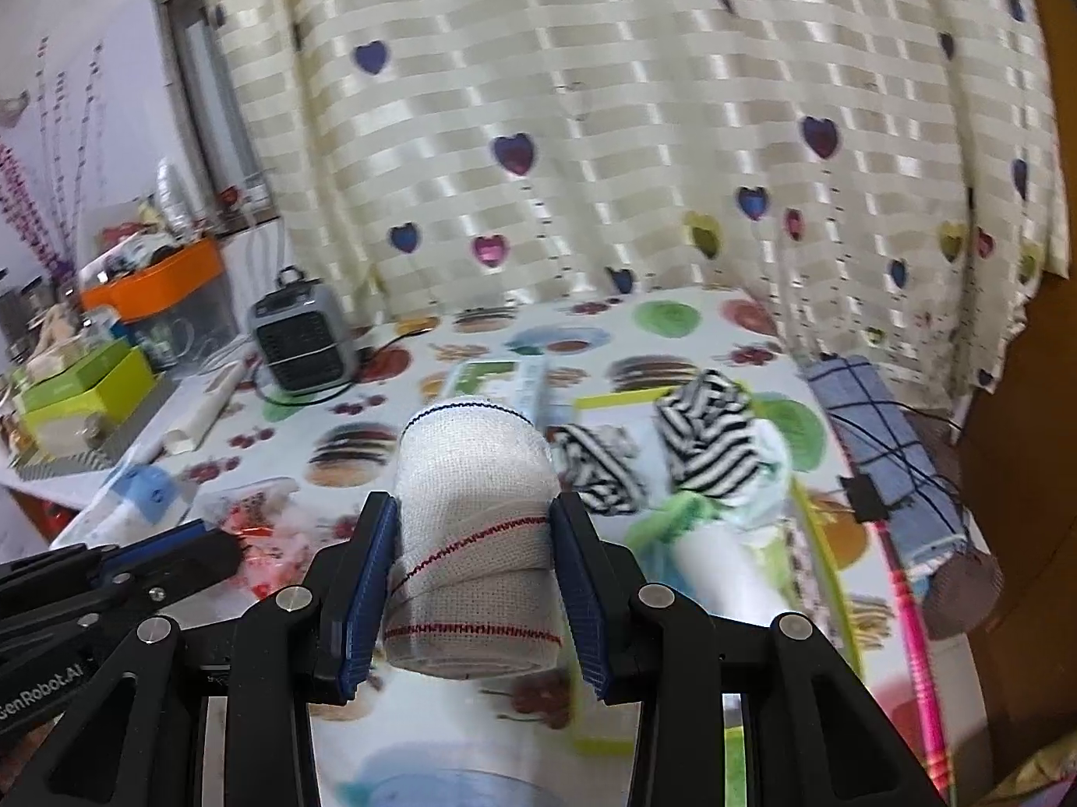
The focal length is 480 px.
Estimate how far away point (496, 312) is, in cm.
67.5
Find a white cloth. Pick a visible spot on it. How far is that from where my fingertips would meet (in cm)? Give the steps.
Where the fingertips would meet: at (472, 517), depth ≈ 12.9 cm
White cloth: at (473, 603), depth ≈ 9.7 cm
Forward = object depth - fingertip depth = 9.7 - 12.9 = -3.2 cm
Right of the fingertips ≈ 0.0 cm
Down from the fingertips ≈ 1.1 cm
Total distance = √(forward² + right² + down²) = √((-3.2)² + 0.0² + 1.1²) = 3.4 cm
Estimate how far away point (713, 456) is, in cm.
24.8
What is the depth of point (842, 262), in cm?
55.1
